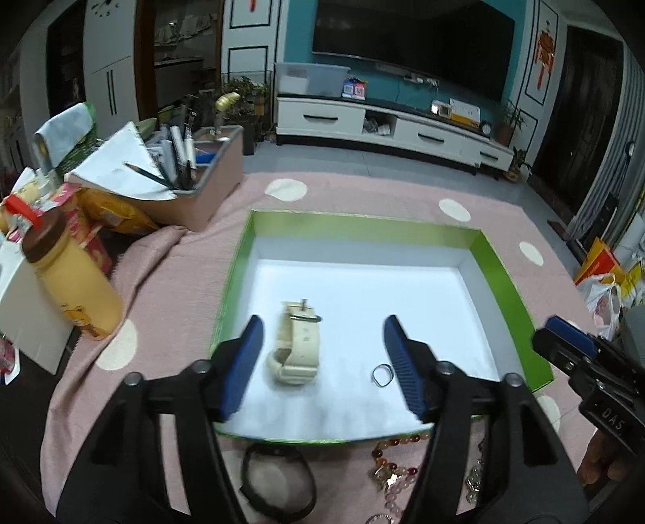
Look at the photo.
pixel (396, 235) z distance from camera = 0.27 metres.
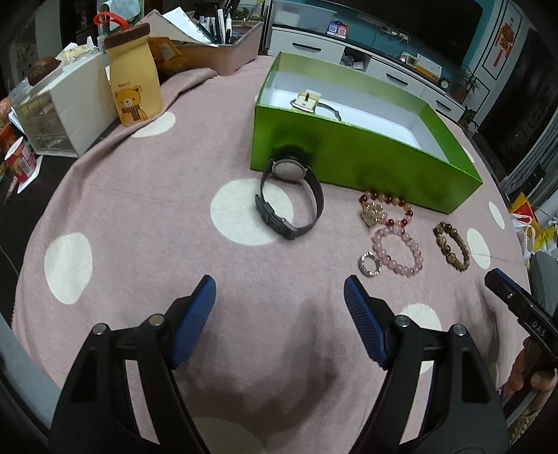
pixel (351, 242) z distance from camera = 0.18 metres.
